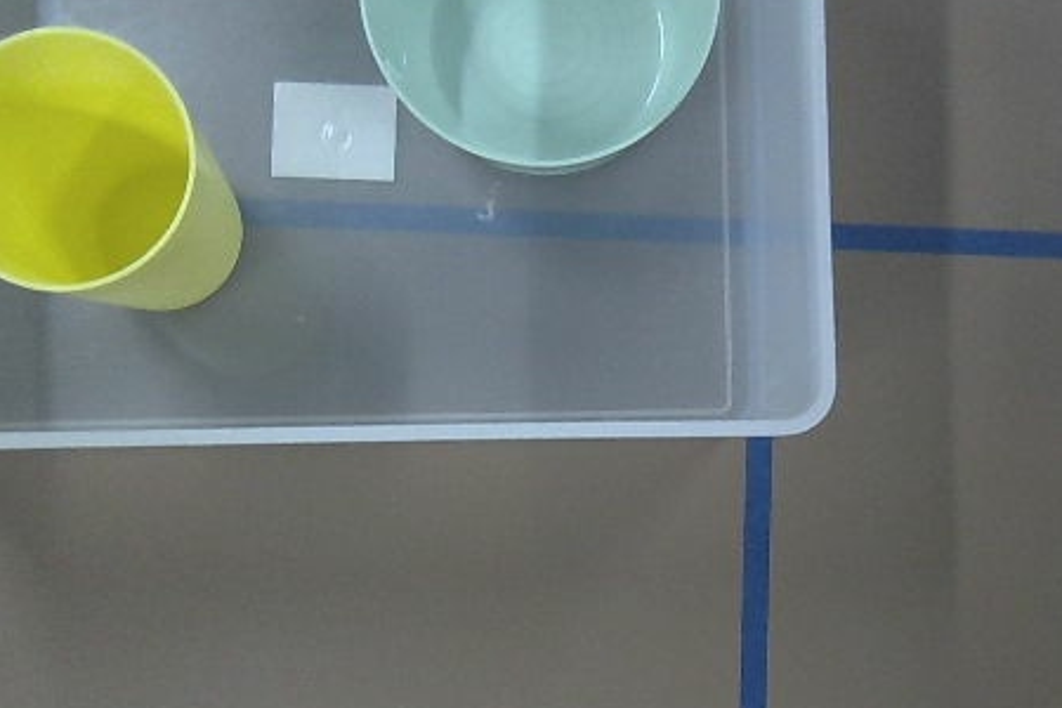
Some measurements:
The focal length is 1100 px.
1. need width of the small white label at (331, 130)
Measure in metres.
about 0.045 metres
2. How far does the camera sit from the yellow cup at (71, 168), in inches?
about 14.8 inches
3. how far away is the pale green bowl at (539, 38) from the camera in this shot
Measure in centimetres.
about 40.7 centimetres
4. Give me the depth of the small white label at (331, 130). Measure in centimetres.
about 40.5 centimetres
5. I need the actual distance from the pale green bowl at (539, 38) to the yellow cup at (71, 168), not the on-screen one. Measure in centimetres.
about 17.1 centimetres
